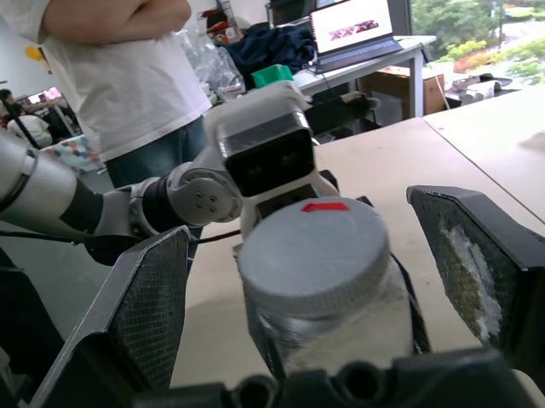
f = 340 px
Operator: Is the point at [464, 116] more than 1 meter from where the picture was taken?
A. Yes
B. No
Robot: B
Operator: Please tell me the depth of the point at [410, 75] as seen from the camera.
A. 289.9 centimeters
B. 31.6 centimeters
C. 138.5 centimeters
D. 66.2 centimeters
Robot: C
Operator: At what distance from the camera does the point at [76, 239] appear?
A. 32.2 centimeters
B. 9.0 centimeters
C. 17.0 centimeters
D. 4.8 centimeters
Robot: A
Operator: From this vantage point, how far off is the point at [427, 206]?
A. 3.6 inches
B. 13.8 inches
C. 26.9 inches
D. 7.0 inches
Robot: A
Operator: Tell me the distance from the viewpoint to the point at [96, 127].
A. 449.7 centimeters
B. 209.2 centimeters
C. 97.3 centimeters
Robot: C
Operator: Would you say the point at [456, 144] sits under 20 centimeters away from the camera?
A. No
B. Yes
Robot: A
